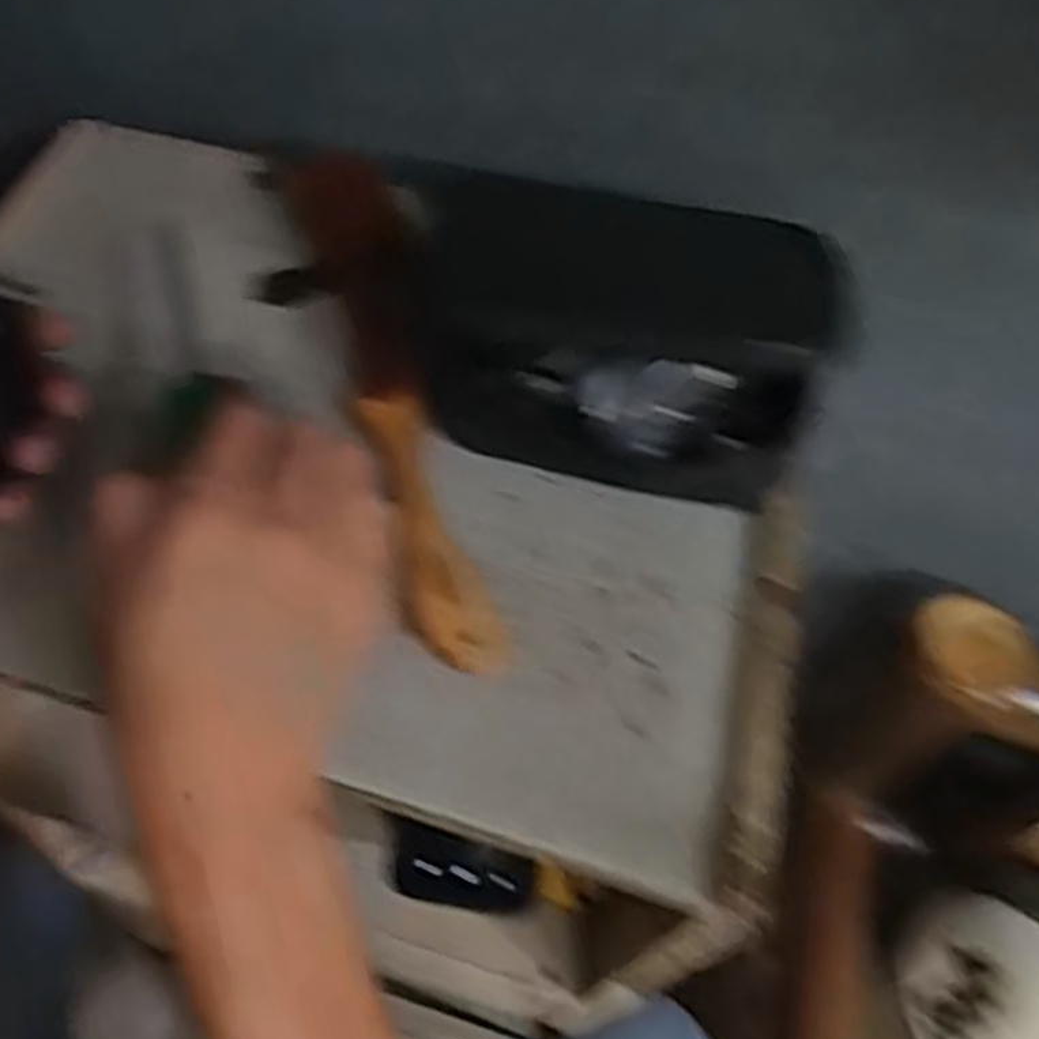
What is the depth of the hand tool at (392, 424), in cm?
43.9
